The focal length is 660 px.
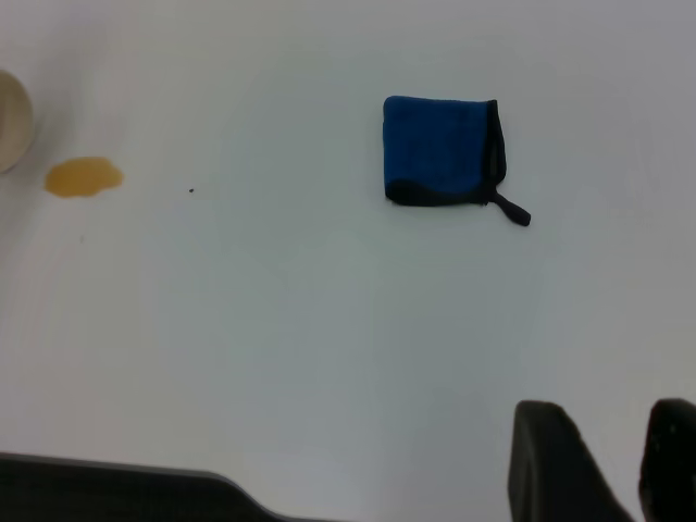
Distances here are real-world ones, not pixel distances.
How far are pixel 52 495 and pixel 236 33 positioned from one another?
0.477m

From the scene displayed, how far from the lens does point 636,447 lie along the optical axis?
0.474m

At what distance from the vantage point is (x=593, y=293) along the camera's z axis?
0.540m

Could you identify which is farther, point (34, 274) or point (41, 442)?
point (34, 274)

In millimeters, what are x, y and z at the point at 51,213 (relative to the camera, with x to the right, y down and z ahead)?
(-250, -46, 574)

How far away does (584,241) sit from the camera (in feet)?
1.856

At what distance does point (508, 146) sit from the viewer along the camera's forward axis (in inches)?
24.47

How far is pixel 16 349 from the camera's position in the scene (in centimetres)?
50.8

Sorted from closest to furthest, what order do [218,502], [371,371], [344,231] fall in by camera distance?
[218,502] < [371,371] < [344,231]

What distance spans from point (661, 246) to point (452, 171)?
186 millimetres

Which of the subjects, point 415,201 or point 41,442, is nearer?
point 41,442

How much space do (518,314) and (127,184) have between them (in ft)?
1.164

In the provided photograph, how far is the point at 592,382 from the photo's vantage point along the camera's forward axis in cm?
50.0

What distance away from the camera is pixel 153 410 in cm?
48.4

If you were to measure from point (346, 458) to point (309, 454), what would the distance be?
0.026m

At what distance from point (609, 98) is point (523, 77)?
0.085m

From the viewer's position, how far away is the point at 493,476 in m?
0.462

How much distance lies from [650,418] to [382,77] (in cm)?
39.6

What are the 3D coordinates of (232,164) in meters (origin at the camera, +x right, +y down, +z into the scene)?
(-0.100, -0.093, 0.605)

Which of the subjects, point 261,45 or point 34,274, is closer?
point 34,274

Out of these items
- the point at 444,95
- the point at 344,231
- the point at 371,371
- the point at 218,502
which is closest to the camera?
the point at 218,502

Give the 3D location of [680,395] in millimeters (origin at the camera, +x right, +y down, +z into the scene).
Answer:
(250, 96, 495)

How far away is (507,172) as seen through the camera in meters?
0.605
